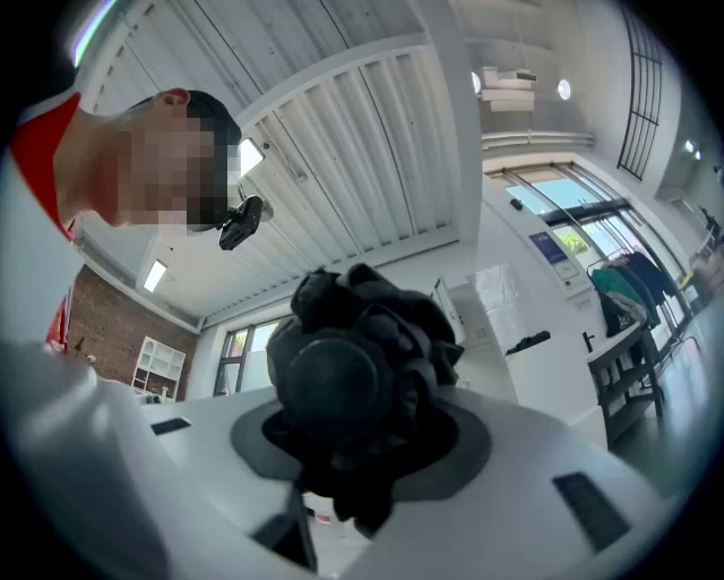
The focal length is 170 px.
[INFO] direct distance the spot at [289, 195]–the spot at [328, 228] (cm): 58
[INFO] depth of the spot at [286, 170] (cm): 134
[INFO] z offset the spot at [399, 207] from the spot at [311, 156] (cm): 54
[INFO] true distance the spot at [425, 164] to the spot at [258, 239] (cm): 212
